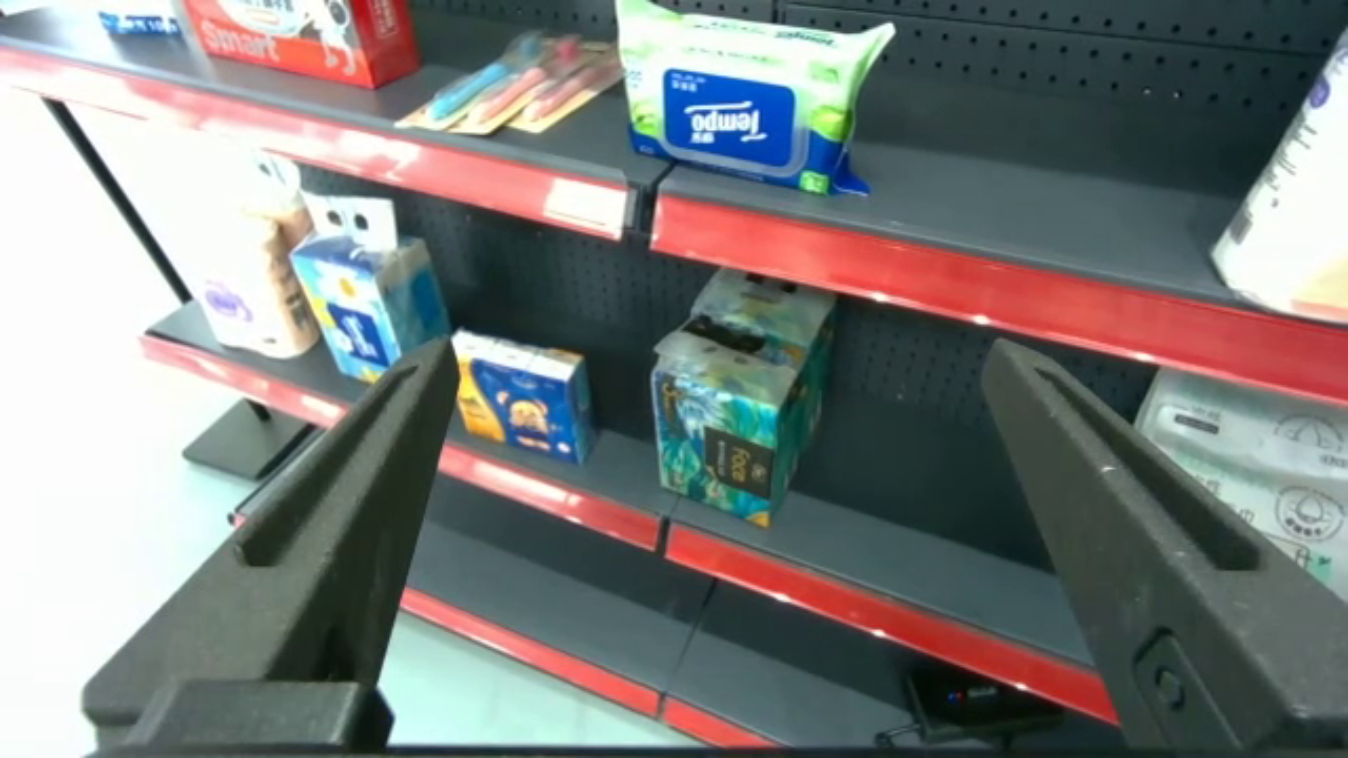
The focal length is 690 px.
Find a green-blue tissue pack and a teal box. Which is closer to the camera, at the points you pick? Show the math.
Green-blue tissue pack: at (742, 85), depth ≈ 43.5 cm
Teal box: at (371, 291), depth ≈ 73.6 cm
Comparison: 43.5 < 73.6
Closer: green-blue tissue pack
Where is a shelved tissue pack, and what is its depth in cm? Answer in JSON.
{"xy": [1256, 441], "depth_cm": 57.9}
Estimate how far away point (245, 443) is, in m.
1.274
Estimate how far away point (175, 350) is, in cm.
89.1
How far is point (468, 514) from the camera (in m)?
1.083
